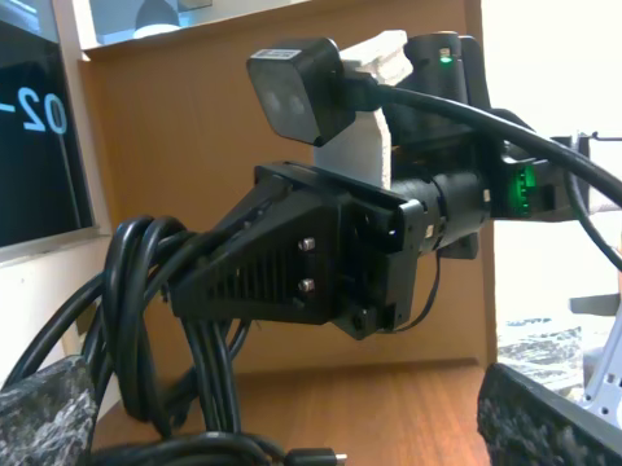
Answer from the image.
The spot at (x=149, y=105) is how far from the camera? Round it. Around 94 cm.
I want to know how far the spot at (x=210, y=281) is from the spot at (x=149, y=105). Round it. The distance is about 88 cm.
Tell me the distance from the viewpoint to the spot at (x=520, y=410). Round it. 8 cm.
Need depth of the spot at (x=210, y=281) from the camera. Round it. Roughly 18 cm from the viewpoint.
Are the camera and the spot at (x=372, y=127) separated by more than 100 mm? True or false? True.
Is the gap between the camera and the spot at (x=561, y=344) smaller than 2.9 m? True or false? True.
